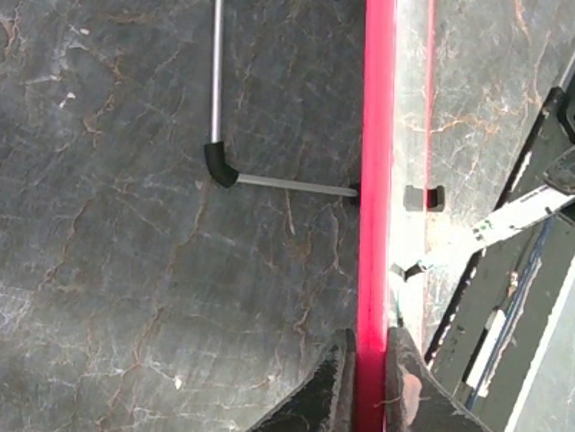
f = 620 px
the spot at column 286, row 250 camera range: 0.374 m
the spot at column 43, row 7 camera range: 0.305 m
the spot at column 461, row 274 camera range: 0.468 m
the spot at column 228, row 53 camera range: 0.356 m
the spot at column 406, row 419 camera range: 0.088 m
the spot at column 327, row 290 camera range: 0.391 m
